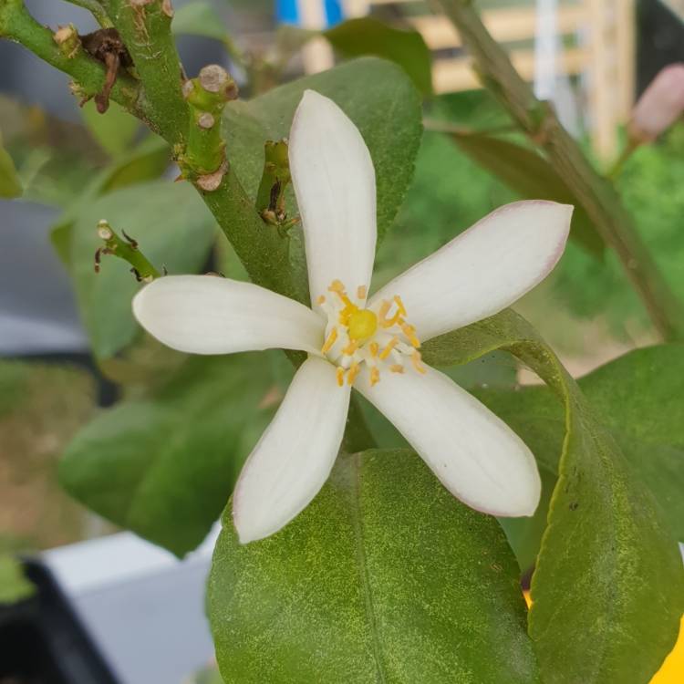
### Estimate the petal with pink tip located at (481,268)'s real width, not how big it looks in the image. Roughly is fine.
roughly 8 millimeters

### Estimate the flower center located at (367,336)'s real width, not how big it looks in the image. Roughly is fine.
roughly 10 millimeters

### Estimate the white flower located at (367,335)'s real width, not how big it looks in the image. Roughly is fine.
roughly 42 millimeters

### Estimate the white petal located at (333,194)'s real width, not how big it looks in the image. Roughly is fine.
roughly 8 millimeters

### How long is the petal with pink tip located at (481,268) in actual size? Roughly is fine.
roughly 22 millimeters

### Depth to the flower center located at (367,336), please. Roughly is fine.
roughly 126 millimeters

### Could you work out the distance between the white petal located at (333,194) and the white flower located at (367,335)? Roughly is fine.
roughly 15 millimeters

